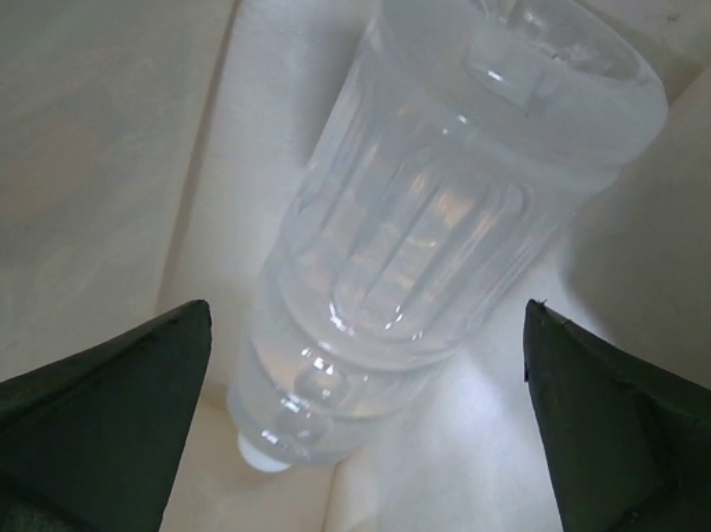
The camera sees point (x=617, y=125) at a depth of 0.10 meters.
The camera sees point (x=641, y=279) at a depth of 0.15 meters.
The camera sees point (x=670, y=404) at a depth of 0.08 meters.
